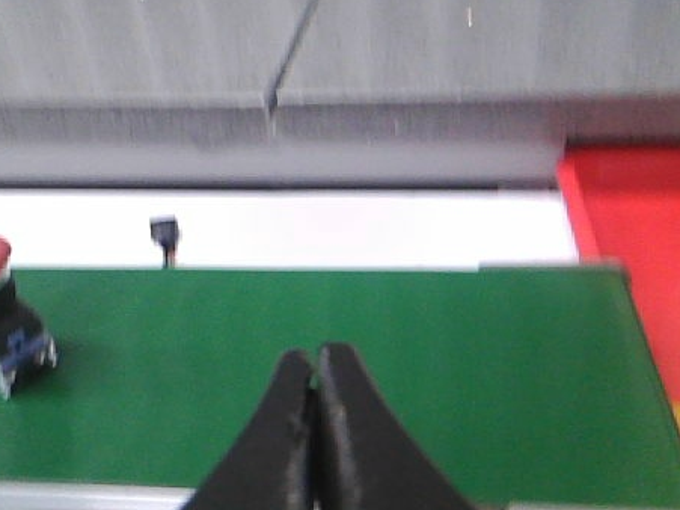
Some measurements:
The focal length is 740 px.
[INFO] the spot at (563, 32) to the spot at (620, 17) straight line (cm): 6
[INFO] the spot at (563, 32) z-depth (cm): 62
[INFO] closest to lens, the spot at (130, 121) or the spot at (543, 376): spot at (543, 376)
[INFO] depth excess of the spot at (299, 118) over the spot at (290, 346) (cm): 18
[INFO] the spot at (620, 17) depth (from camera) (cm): 63
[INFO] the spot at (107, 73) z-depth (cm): 61
